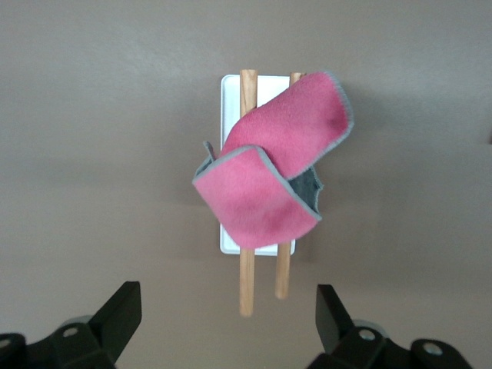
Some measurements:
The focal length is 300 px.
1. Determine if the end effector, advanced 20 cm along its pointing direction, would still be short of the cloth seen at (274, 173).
No.
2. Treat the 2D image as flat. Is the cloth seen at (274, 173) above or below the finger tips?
Above.
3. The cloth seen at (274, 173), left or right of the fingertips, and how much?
3.1 cm to the right.
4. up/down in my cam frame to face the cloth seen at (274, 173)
Up.
